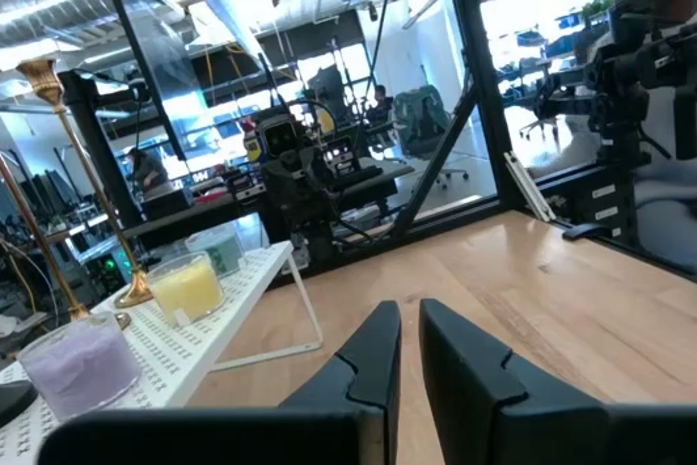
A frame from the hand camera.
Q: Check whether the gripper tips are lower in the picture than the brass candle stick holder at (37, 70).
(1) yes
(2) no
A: 1
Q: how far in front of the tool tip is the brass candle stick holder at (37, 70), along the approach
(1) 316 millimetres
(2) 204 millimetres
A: 1
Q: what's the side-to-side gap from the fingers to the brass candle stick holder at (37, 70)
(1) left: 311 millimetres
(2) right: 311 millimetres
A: 1
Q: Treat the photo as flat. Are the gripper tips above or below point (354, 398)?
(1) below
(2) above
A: 2
